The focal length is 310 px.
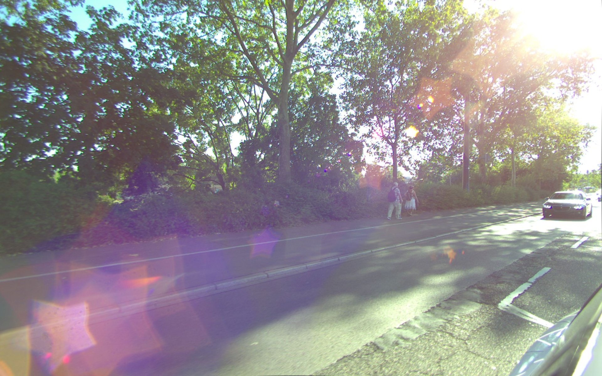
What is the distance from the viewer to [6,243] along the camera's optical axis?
20.9 feet

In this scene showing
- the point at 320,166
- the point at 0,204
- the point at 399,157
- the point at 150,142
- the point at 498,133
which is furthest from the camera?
the point at 498,133

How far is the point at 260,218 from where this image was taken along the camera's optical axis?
1027 centimetres

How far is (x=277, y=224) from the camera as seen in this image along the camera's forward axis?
10.6 m

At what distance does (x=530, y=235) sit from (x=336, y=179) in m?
7.71

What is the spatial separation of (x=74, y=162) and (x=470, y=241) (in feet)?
36.7

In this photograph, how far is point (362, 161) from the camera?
20190 millimetres

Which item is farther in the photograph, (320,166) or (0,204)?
(320,166)

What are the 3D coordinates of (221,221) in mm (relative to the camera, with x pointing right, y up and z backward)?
(-2303, -1081, -9521)

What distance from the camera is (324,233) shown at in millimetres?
9258

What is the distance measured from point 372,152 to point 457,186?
8.39 metres

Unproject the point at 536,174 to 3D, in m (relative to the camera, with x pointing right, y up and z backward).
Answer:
(30.71, 1.26, -39.86)

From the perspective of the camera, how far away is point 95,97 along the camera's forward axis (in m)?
8.65

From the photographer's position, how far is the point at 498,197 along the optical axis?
87.3 ft

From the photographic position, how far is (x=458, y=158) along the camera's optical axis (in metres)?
28.1

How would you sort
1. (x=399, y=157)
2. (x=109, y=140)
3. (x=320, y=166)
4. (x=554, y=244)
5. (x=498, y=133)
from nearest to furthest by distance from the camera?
(x=554, y=244), (x=109, y=140), (x=320, y=166), (x=399, y=157), (x=498, y=133)

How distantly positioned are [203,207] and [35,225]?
13.1ft

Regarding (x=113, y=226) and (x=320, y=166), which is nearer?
(x=113, y=226)

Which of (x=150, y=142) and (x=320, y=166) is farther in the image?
(x=320, y=166)

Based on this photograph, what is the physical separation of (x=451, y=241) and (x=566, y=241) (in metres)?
3.07

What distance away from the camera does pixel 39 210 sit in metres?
6.81

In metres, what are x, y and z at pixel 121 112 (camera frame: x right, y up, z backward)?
(-5.34, 2.10, -9.45)

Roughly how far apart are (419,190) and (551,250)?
33.5 ft
